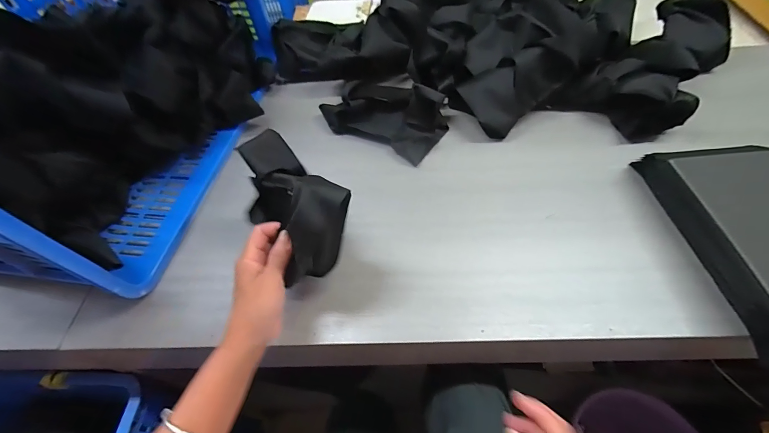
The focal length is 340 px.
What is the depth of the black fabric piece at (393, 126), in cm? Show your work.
Edges: (321, 104), (431, 148)
Real span ~ 21.7 cm
Span in pixels = sqrt((431 - 321)**2 + (148 - 104)**2) = 118 px
Depth = focal length * real span / span in pixels = 340 * 21.7 / 118 = 62.5 cm
